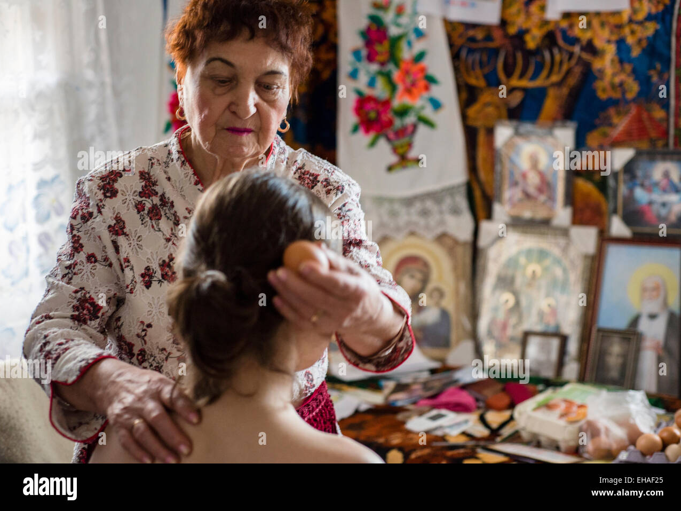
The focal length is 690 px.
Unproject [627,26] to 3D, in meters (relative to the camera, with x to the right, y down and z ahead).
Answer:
(1.11, -0.88, 2.66)

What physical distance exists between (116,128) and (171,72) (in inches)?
13.7

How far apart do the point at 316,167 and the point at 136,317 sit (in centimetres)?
48

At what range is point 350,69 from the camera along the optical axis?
303 cm

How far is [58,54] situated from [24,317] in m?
0.93

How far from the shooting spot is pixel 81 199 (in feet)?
4.45

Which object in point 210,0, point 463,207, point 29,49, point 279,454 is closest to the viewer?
point 279,454

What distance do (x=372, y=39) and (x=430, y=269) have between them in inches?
40.8

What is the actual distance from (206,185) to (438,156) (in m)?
1.74

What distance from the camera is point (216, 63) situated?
1306mm

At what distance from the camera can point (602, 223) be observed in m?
2.75

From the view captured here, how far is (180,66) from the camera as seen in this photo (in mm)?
1409

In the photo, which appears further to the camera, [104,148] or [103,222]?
[104,148]

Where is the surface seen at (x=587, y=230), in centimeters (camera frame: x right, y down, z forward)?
(99, -10, 277)

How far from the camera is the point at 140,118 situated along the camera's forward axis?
276cm

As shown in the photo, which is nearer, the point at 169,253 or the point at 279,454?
the point at 279,454

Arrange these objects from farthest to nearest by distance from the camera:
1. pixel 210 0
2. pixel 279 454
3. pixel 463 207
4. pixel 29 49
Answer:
pixel 463 207
pixel 29 49
pixel 210 0
pixel 279 454

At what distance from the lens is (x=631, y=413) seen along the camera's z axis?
86.4 inches

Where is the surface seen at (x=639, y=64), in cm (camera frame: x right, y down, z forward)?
(115, -74, 265)

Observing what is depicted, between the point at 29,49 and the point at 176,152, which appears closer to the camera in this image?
the point at 176,152

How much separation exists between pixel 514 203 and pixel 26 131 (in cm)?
189

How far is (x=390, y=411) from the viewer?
2.57 meters

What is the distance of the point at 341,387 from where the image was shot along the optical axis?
281 centimetres
